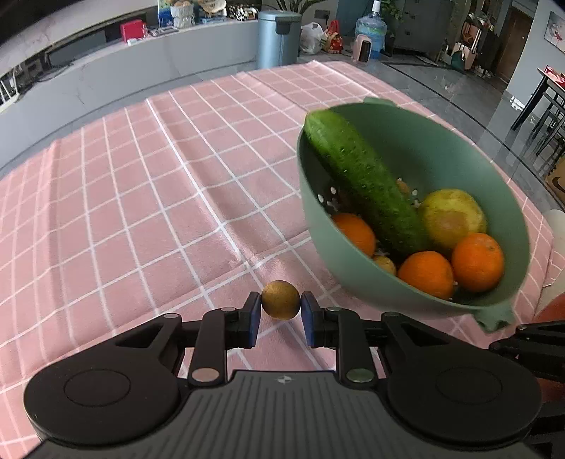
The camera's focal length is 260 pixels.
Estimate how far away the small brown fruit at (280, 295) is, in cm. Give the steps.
Physical size ≈ 2.3 cm
Endpoints: (280, 280), (280, 320)
Size in pixels = 320 - 280 = 40 px
Distance = focal length × physical size / size in pixels = 260 × 2.3 / 40 = 14.9 cm
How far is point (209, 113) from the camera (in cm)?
32.1
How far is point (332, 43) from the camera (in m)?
1.705
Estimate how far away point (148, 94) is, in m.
1.167
